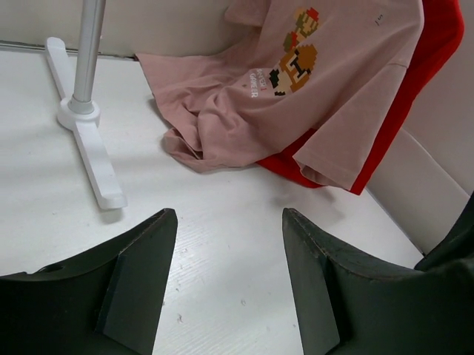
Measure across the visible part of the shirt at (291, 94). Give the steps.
Physical size ≈ 42.2 cm
Edges: (154, 94), (395, 94)
Size in the image = 395 − 154 = 241 px
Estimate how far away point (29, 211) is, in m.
0.342
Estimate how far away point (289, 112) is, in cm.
53.7
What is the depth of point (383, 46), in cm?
40.8
